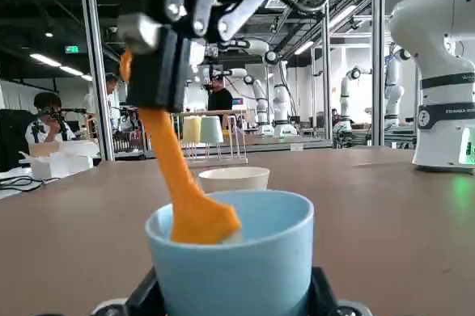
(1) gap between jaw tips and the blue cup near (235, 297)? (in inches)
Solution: About 2in.
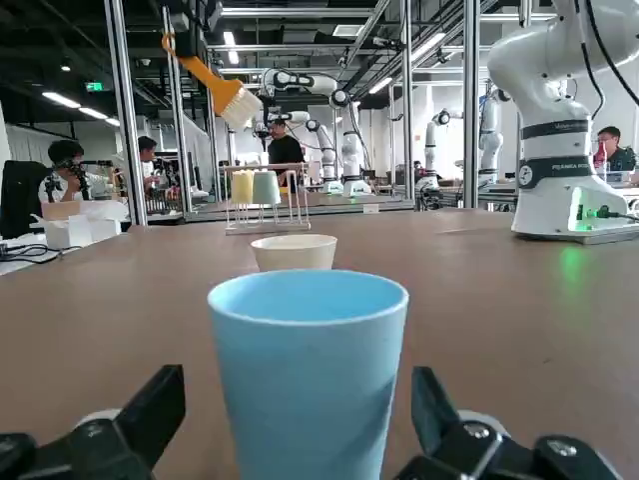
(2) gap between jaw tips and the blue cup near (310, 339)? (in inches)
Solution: About 2in.
